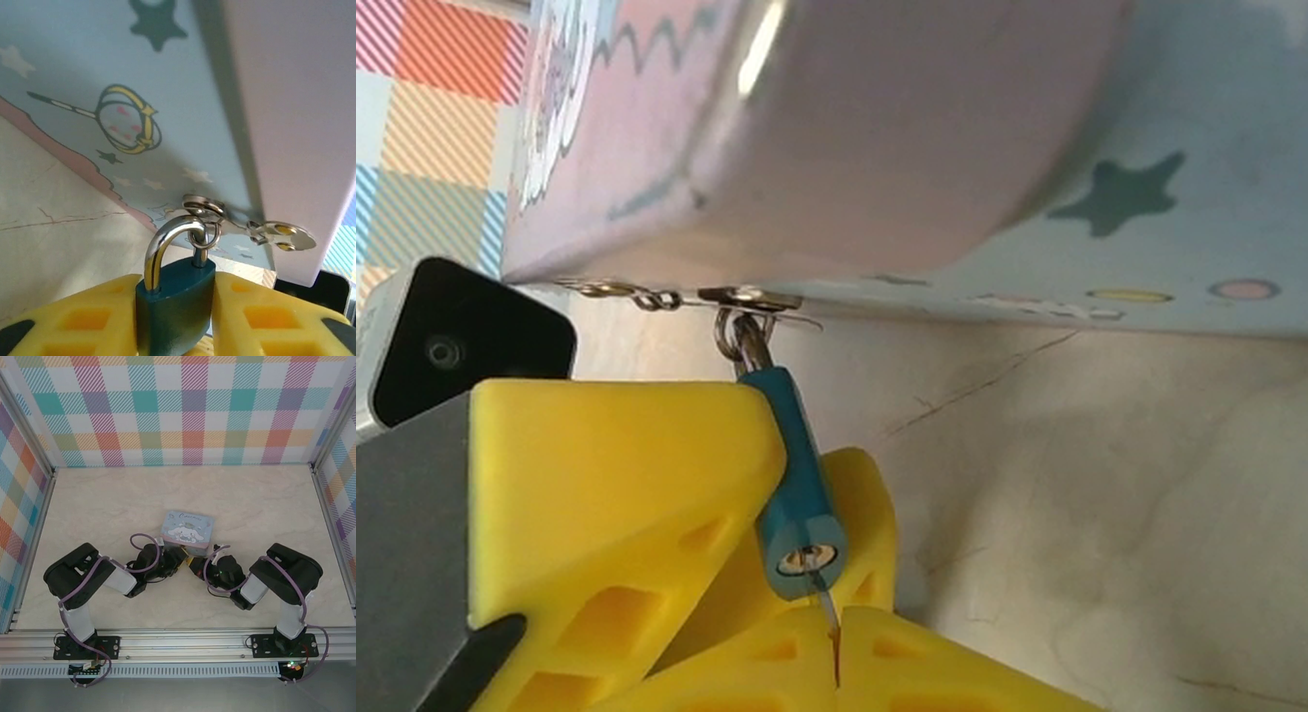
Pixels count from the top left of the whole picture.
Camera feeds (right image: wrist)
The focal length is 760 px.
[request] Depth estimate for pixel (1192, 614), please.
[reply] 9.1 centimeters
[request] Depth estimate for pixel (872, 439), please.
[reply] 16.3 centimeters
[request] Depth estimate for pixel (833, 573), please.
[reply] 10.4 centimeters
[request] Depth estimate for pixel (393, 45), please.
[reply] 67.6 centimeters
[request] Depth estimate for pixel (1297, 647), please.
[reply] 7.9 centimeters
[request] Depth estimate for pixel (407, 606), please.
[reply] 8.6 centimeters
